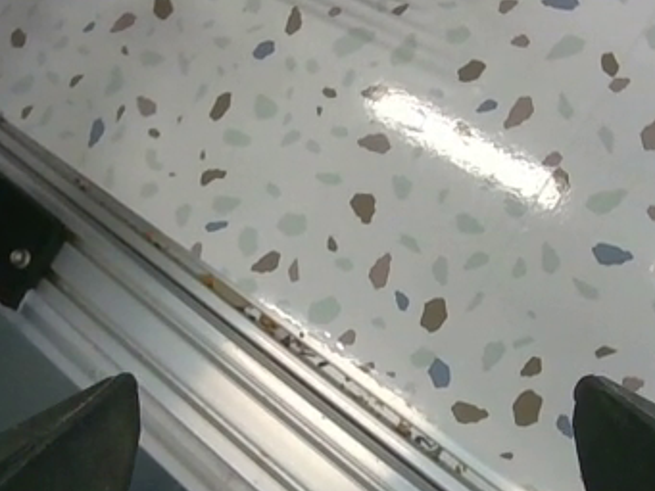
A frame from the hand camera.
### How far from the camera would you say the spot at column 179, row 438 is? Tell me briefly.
Around 17.9 inches.

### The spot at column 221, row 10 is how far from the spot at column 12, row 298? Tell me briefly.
It's about 9.6 inches.

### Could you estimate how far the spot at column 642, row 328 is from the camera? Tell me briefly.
About 14.2 inches.

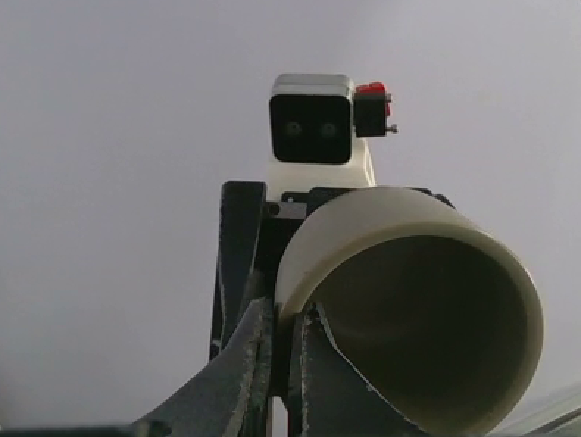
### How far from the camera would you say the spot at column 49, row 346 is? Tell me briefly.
Around 30.5 inches.

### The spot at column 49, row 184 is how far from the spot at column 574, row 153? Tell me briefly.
It's about 28.2 inches.

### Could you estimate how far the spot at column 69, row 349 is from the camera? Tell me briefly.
About 30.6 inches.

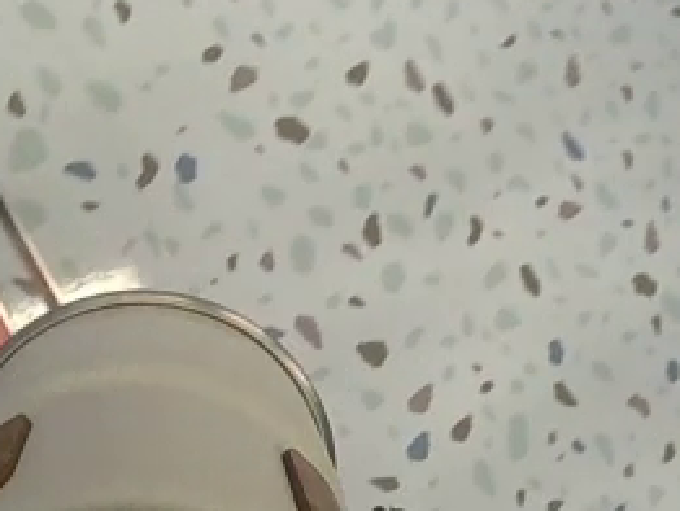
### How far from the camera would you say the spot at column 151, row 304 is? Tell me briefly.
Around 7.1 inches.

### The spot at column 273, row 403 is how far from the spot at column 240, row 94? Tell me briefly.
It's about 15.9 inches.

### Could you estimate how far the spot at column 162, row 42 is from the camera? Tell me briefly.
About 20.7 inches.

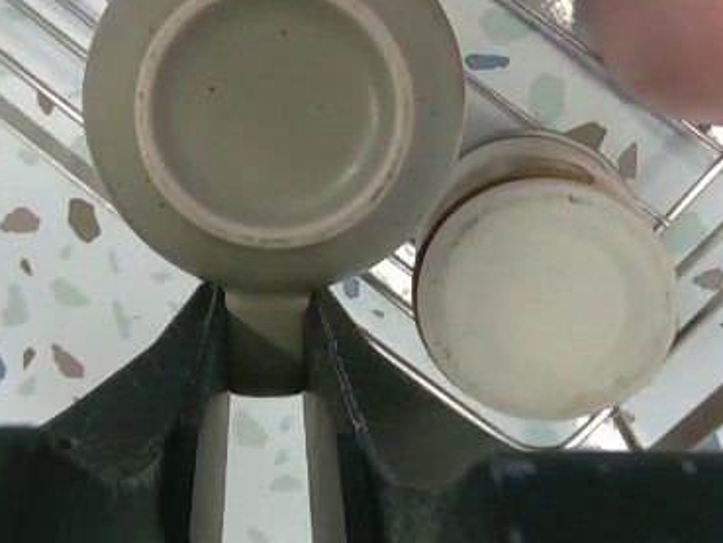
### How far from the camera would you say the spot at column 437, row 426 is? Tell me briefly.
Around 3.3 inches.

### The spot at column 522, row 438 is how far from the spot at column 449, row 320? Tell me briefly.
It's about 5.8 inches.

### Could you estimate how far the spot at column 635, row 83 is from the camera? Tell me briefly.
About 9.5 inches.

